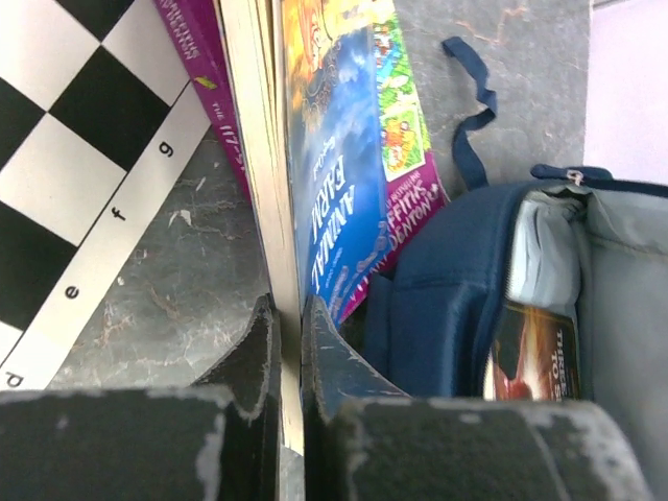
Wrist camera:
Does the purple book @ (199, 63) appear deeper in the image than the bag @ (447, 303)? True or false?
false
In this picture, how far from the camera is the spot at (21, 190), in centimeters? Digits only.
15.6
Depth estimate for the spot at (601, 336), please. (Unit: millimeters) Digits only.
451
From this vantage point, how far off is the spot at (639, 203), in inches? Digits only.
13.2
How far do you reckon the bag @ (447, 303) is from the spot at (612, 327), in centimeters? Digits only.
29.5
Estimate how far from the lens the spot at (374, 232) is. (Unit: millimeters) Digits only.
250
